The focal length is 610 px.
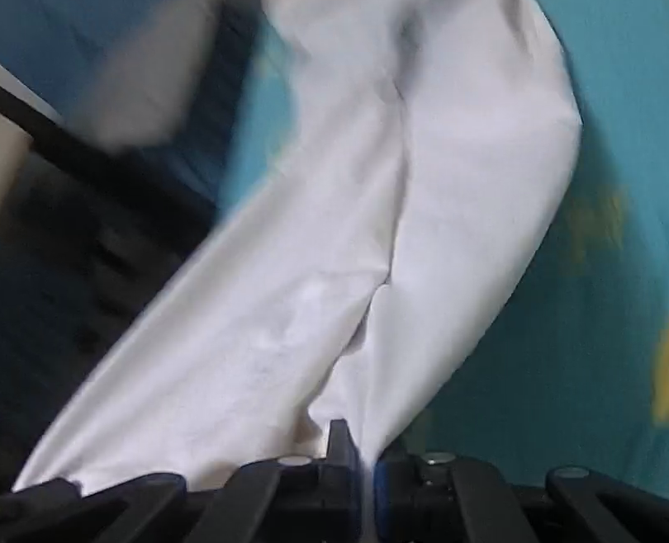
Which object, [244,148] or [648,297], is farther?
[244,148]

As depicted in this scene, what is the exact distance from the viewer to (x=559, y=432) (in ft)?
0.889

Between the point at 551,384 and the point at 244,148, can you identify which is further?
the point at 244,148

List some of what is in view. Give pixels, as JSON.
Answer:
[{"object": "white garment", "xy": [347, 238]}]

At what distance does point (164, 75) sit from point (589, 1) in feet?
2.315

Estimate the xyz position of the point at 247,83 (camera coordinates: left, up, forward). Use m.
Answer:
(0.164, 0.351, 1.099)

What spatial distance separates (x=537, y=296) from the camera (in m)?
0.309

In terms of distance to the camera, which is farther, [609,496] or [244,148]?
[244,148]

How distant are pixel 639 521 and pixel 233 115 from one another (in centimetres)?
107.2

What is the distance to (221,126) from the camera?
41.56 inches

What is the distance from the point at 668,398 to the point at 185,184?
985mm

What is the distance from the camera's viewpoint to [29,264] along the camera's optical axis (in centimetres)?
118.9

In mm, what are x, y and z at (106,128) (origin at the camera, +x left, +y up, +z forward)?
(394, 249, 988)

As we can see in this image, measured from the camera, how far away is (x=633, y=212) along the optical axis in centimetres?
29.4

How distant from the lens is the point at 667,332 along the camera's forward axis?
257 millimetres

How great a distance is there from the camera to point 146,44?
37.45 inches

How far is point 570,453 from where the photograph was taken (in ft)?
0.860
